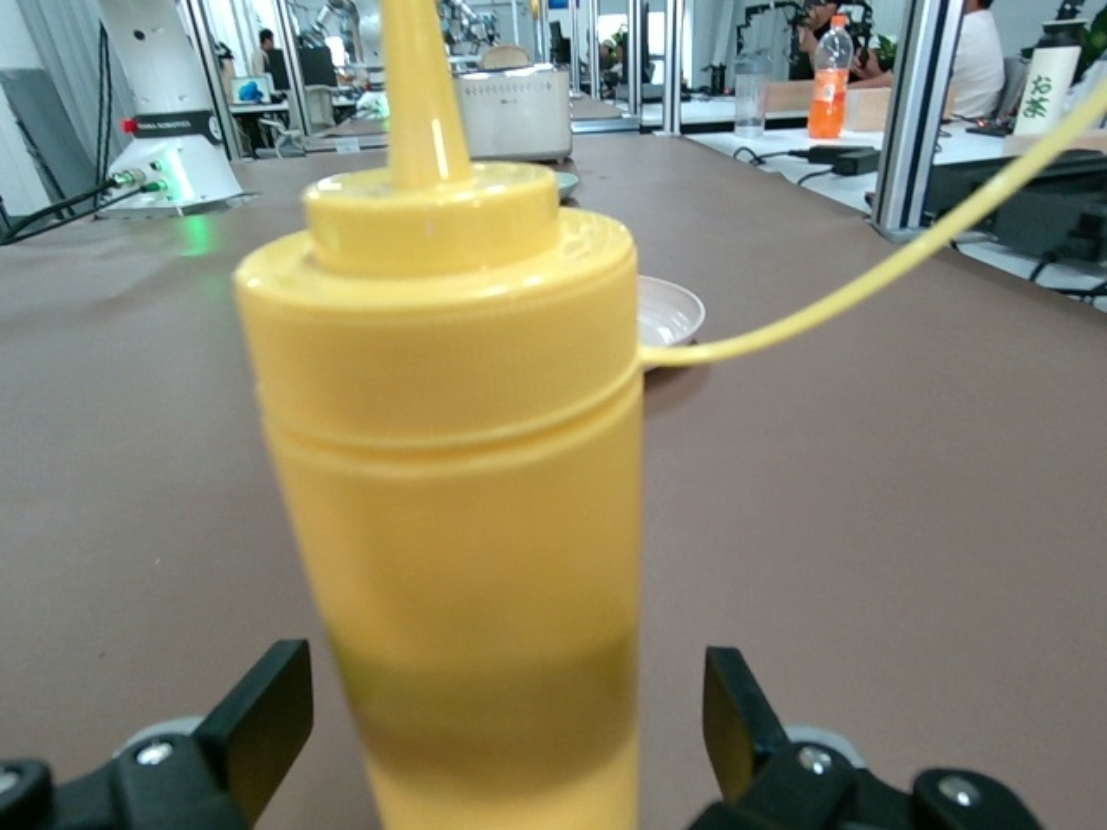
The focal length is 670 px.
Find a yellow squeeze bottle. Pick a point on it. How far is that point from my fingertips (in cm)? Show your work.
Where the fingertips would meet: at (513, 661), depth ≈ 16.4 cm
Yellow squeeze bottle: at (443, 329), depth ≈ 7.8 cm
Forward = object depth - fingertip depth = 7.8 - 16.4 = -8.6 cm
Right of the fingertips ≈ -0.2 cm
Down from the fingertips ≈ -7.0 cm
Straight-line distance = √(forward² + right² + down²) = √((-8.6)² + (-0.2)² + (-7.0)²) = 11.1 cm
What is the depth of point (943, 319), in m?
0.50
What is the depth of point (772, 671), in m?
0.22
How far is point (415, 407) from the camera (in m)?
0.08
